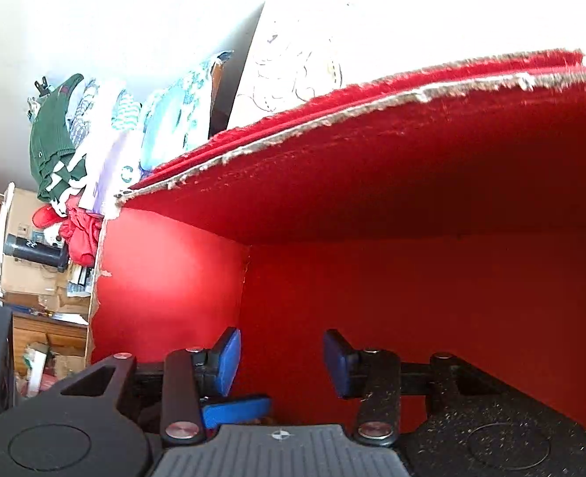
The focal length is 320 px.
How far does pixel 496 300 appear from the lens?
0.158 m

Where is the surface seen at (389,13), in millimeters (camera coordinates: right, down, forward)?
(103, -239, 279)

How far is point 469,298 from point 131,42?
0.752m

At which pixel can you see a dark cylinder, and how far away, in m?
[35,250], 0.735 m

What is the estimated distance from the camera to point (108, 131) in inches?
21.89

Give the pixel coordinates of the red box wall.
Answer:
(456,320)

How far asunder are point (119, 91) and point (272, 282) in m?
0.652

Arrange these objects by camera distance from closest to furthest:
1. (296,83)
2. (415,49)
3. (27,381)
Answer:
1. (415,49)
2. (296,83)
3. (27,381)

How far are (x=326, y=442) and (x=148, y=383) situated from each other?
57 millimetres

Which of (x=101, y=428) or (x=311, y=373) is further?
(x=311, y=373)

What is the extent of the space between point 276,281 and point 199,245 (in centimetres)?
7.4

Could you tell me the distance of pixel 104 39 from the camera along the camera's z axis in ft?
1.761

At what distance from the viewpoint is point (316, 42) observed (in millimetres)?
332

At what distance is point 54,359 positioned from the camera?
5.433 ft

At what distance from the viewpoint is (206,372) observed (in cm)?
8.9

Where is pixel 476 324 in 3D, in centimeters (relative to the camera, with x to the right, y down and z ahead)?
(10.5, 4.8, 16.2)

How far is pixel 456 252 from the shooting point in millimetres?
170

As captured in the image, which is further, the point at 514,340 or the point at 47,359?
the point at 47,359

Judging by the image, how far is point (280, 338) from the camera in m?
0.261
